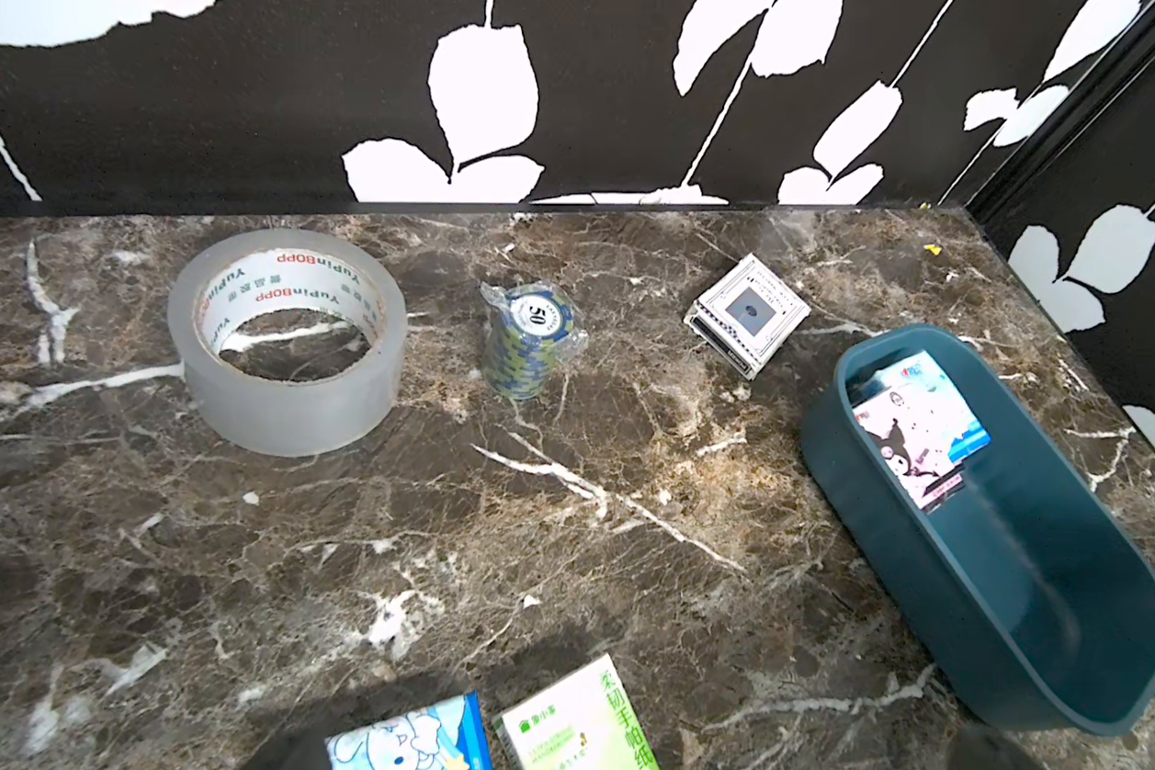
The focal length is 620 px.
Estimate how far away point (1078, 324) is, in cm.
74.8
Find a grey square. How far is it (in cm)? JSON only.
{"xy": [749, 307], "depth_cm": 46.4}
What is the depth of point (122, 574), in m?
0.251
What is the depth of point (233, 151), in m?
0.367
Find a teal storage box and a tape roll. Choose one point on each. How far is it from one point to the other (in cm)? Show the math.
Teal storage box: at (1018, 579), depth ≈ 45.0 cm
Tape roll: at (258, 273), depth ≈ 31.1 cm
Offset across the image ≈ 49.8 cm
Depth offset = 45.0 - 31.1 = 13.9 cm
Total distance = √(offset across the image² + depth offset²) = √(49.8² + 13.9²) = 51.7 cm
